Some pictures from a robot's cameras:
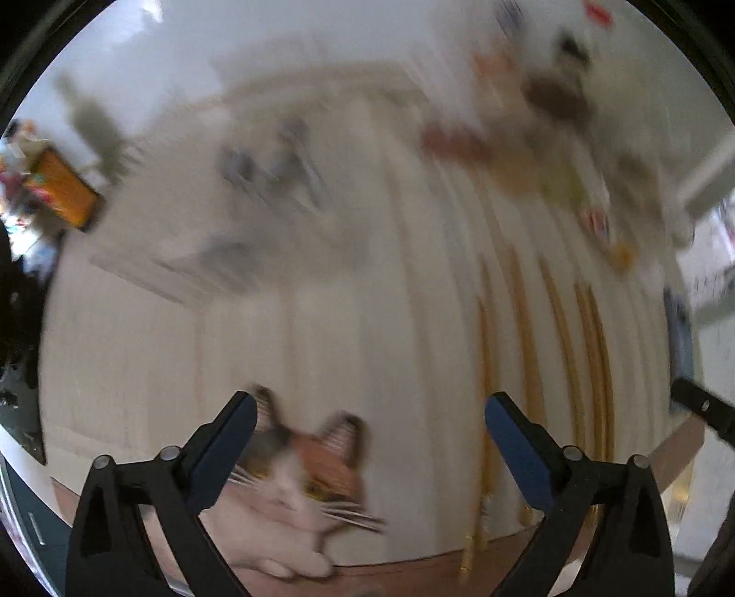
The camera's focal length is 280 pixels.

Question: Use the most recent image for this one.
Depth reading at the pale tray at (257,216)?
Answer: approx. 22.5 cm

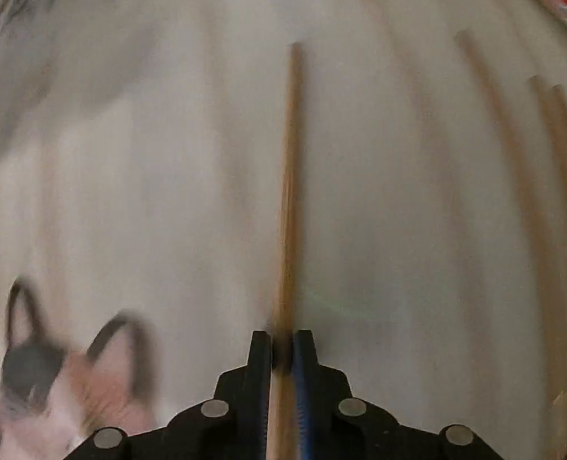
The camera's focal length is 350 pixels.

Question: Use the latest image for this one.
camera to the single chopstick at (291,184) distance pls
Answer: approx. 12.2 cm

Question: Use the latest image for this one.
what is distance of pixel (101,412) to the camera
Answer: approx. 11.5 cm

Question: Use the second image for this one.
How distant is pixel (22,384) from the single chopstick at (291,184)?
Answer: approx. 15.7 cm

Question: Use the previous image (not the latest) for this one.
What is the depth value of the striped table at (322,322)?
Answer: approx. 20.2 cm

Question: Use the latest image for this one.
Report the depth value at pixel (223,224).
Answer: approx. 12.2 cm

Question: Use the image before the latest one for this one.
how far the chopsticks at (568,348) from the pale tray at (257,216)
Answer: approx. 29.0 cm

